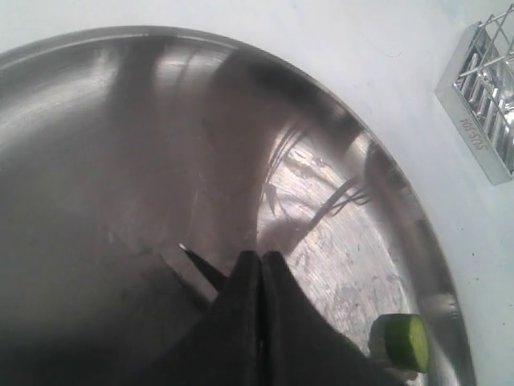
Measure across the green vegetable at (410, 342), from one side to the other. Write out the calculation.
Real size ≈ 2.0 cm
Edges: (385, 342), (428, 342)
Size in the image = 428 − 385 = 43 px
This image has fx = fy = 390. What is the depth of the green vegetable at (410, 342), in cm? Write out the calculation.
Depth = focal length × real size / size in the image = 390 × 2.0 / 43 = 18.1 cm
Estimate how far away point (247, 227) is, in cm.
16.0
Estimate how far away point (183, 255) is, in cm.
13.9
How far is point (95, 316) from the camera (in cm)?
11.7
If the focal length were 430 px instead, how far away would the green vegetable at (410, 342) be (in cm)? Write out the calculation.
Depth = focal length × real size / size in the image = 430 × 2.0 / 43 = 20.0 cm
